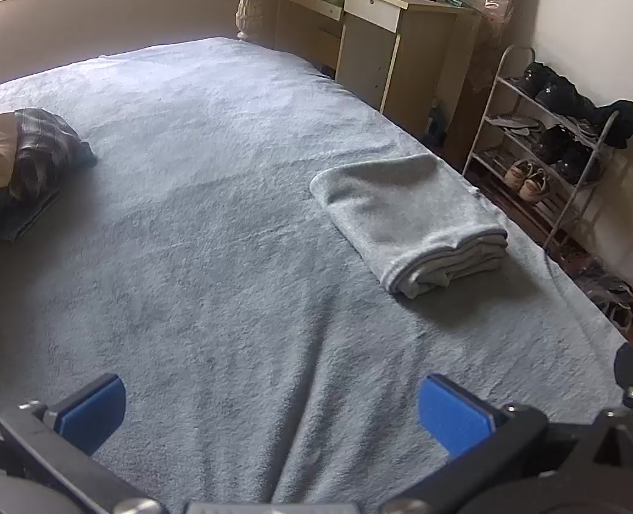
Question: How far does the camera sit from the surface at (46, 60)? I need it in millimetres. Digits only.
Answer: 1544

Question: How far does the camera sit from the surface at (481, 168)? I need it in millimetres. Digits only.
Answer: 1753

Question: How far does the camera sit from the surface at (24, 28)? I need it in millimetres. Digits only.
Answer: 1406

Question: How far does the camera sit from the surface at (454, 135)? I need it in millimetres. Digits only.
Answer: 1845

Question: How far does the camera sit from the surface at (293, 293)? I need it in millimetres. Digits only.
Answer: 599

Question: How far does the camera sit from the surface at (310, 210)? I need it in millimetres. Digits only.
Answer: 725

